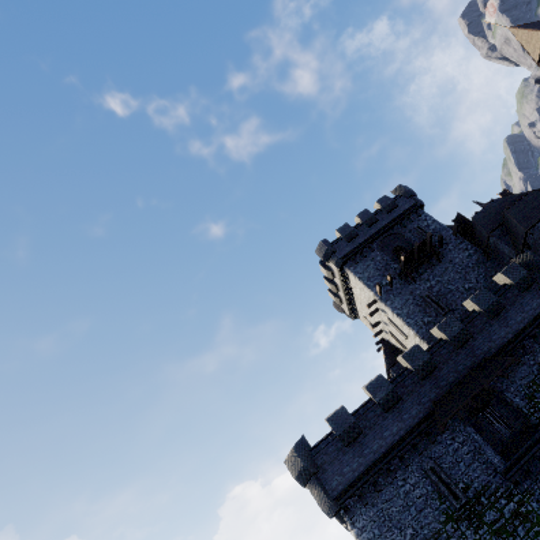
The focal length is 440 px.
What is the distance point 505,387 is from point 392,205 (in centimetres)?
2104

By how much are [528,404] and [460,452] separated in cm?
481

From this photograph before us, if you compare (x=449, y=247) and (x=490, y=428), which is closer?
(x=490, y=428)

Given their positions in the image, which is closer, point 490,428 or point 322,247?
point 490,428

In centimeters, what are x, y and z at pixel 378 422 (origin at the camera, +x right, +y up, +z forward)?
(661, -872, 2615)

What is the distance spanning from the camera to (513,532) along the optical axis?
21824mm

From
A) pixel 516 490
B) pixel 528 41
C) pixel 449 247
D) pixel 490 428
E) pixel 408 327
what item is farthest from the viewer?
pixel 528 41

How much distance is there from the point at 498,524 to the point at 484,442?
3.72 metres

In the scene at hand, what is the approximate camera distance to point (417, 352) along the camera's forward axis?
89.0 ft

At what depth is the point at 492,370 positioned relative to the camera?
82.5 feet

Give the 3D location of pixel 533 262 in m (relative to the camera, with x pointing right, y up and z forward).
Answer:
(18.13, 0.63, 28.29)

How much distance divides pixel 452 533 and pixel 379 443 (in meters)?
5.25

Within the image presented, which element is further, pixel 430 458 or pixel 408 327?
pixel 408 327

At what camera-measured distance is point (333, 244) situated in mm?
41304

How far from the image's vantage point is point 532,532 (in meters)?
21.6

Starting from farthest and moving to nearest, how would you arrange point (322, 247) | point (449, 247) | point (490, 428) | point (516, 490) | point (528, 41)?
1. point (528, 41)
2. point (322, 247)
3. point (449, 247)
4. point (490, 428)
5. point (516, 490)

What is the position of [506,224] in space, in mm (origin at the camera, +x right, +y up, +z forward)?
(19531, 3856, 33830)

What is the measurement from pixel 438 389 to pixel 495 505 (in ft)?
20.1

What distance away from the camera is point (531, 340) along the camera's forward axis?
1036 inches

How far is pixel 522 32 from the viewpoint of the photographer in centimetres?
4602

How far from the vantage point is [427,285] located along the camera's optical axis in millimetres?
36600

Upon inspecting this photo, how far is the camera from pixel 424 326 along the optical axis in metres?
34.7

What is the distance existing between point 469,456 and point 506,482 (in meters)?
2.01
